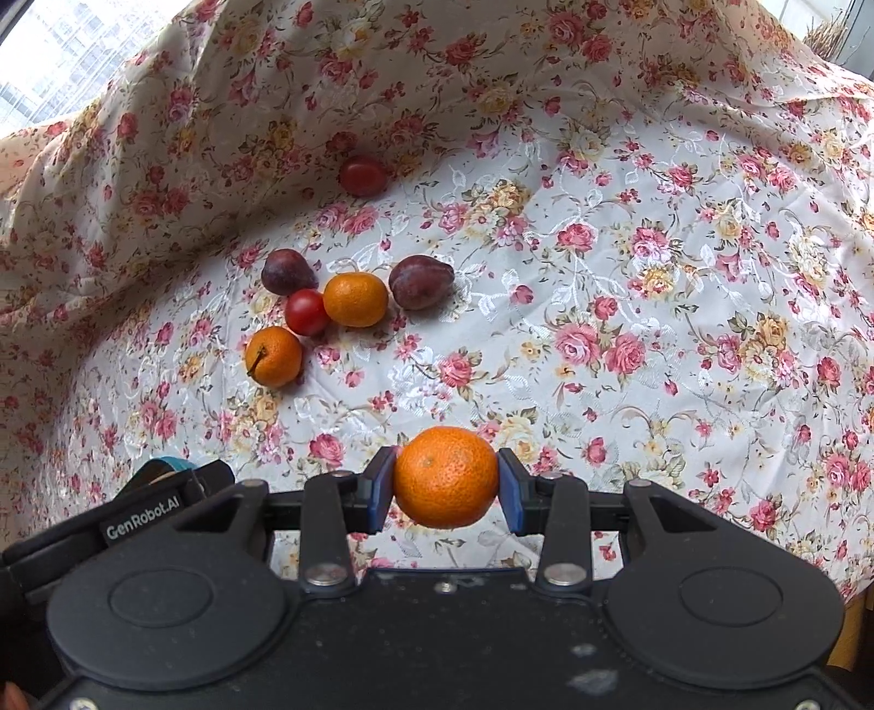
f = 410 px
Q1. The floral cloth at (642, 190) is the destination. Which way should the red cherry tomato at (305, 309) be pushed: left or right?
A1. right

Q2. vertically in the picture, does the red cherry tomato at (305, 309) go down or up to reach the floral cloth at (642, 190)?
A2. up

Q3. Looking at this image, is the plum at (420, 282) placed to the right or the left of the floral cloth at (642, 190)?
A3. left

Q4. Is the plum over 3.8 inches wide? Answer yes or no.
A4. No.

